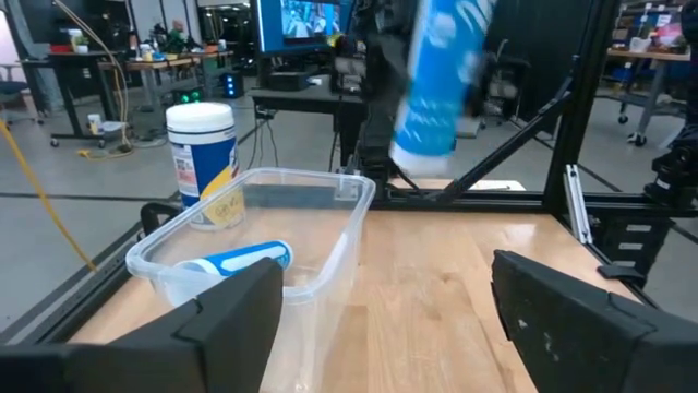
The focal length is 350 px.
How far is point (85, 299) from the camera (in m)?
0.444
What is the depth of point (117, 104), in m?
3.841
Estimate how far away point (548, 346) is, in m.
0.079
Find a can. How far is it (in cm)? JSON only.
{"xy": [202, 120], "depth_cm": 55.9}
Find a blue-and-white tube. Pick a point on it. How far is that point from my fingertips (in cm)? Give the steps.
Where the fingertips would meet: at (384, 261), depth ~ 11.0 cm
Blue-and-white tube: at (452, 23), depth ~ 23.9 cm
Ahead = object depth - fingertip depth = 23.9 - 11.0 = 12.9 cm
Right of the fingertips ~ 5.8 cm
Down from the fingertips ~ -13.9 cm
Distance = sqrt(ahead**2 + right**2 + down**2) = sqrt(12.9**2 + 5.8**2 + (-13.9)**2) = 19.8 cm
